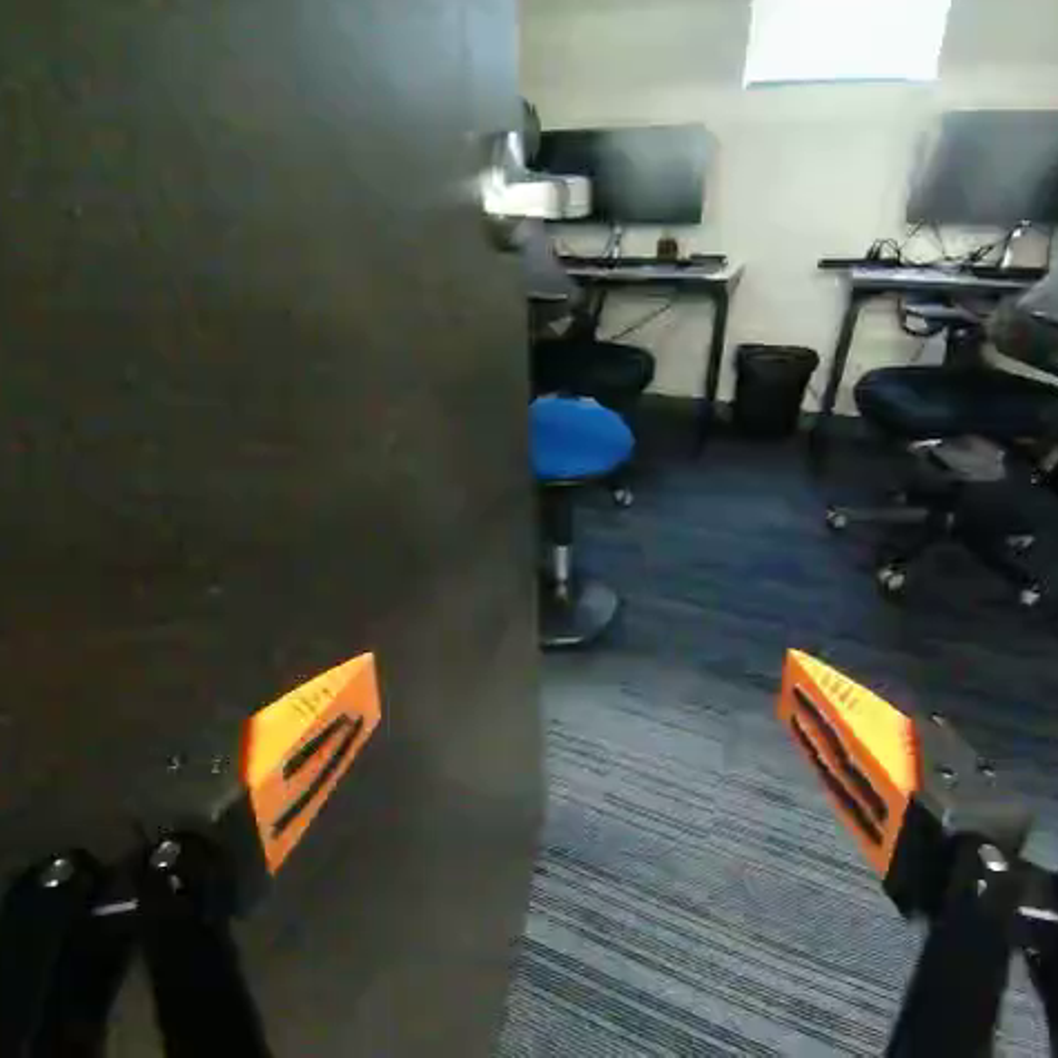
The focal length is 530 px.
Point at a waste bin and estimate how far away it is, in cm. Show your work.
Location: (774, 388)
Edge pixels: (734, 390), (805, 394)
Apparent span = √((805 − 734)² + (394 − 390)²) = 71 px
Actual span ≈ 33.1 cm
Distance from the camera = focal length × actual span / apparent span = 530 × 33.1 / 71 = 247.1 cm
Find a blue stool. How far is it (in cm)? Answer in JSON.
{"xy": [578, 442], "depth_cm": 111.4}
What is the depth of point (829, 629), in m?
1.437
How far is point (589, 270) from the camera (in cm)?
225.6
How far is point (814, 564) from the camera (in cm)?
169.8
